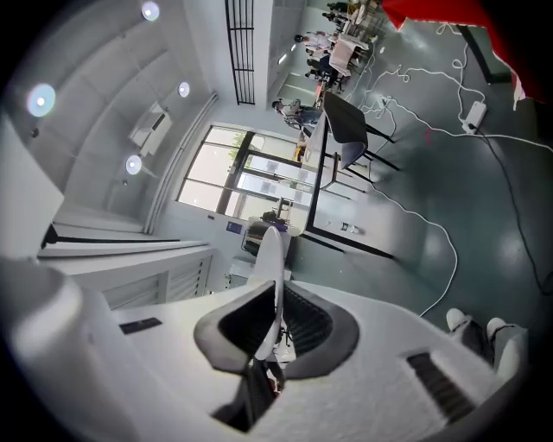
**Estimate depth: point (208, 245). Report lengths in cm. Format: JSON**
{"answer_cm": 402.1}

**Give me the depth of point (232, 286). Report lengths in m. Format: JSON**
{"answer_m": 3.488}

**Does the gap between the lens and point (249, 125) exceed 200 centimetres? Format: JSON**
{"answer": true}

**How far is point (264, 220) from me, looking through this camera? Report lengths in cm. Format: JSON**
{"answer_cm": 402.2}

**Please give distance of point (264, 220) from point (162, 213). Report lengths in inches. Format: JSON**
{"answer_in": 154.6}

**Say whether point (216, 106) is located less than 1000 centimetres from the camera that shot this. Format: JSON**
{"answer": true}

